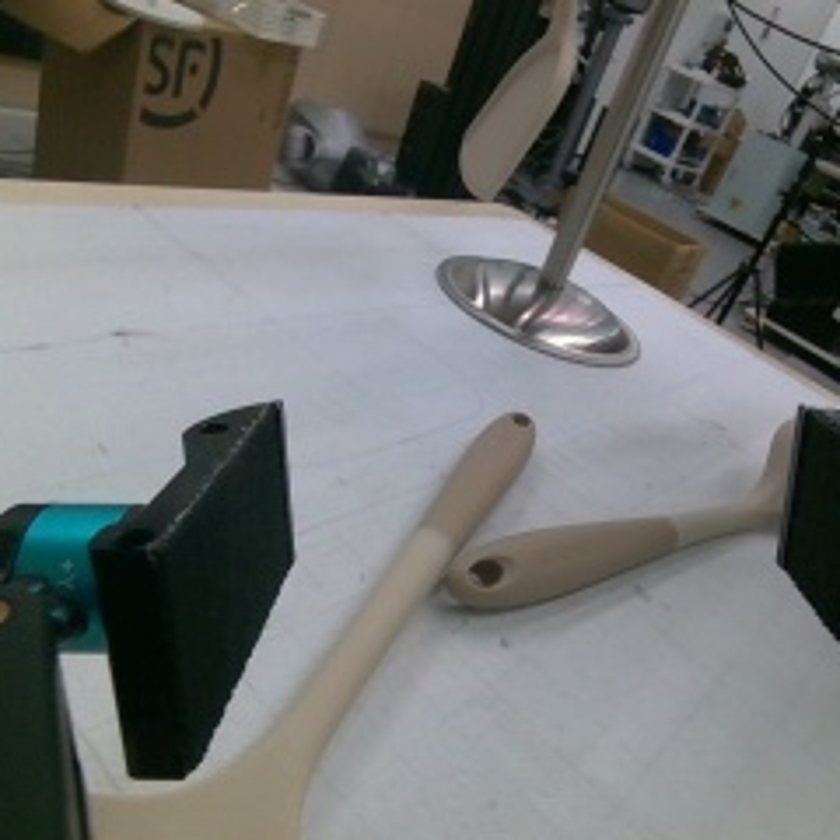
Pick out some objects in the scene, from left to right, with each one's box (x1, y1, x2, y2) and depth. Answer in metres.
1. cardboard box: [4, 0, 301, 189], 1.578 m
2. beige kitchen utensil: [91, 413, 536, 840], 0.168 m
3. cardboard box: [294, 0, 472, 147], 3.128 m
4. beige kitchen utensil: [444, 420, 794, 609], 0.252 m
5. cardboard box: [584, 196, 707, 301], 2.243 m
6. cardboard box: [696, 136, 738, 196], 4.466 m

